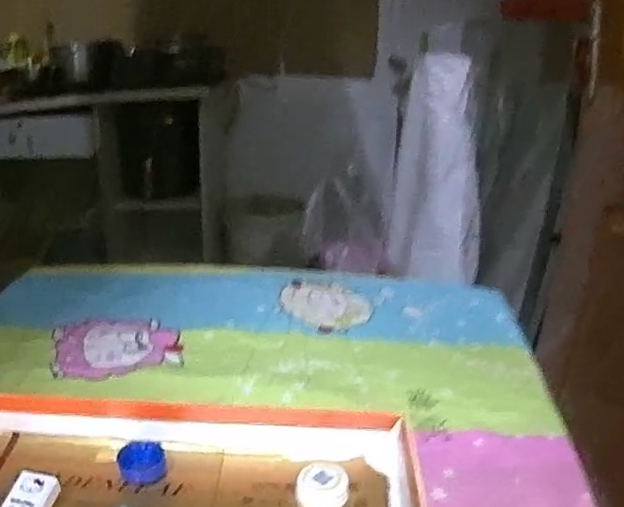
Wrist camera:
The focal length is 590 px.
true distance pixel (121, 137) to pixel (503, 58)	1.33 m
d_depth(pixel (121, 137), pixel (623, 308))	0.94 m
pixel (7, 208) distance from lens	1.89 m
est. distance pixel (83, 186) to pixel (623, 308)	1.65 m
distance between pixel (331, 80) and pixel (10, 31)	1.27 m
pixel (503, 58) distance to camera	1.95 m
